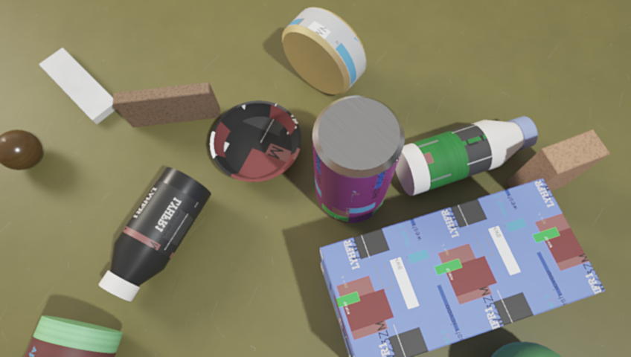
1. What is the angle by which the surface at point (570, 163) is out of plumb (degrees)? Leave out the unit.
89
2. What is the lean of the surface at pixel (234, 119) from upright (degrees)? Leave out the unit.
29
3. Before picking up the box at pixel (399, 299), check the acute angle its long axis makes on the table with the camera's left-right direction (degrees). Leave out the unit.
17
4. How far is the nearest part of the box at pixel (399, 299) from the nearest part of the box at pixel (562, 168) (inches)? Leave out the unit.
0.6
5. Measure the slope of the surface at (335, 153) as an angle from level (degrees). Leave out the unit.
0
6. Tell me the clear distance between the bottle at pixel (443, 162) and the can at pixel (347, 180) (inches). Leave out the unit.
0.7
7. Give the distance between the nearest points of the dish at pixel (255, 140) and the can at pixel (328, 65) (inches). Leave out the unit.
1.8
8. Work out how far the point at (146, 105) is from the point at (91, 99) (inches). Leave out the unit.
3.3
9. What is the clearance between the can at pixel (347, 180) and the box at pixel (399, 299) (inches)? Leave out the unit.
1.1
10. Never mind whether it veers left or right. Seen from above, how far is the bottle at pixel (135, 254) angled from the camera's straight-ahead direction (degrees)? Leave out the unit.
30
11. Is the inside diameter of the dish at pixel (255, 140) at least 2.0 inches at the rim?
yes
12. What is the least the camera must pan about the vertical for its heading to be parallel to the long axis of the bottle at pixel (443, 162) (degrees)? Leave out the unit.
75
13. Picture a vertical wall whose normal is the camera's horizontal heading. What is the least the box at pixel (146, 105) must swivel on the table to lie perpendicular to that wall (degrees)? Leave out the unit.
87
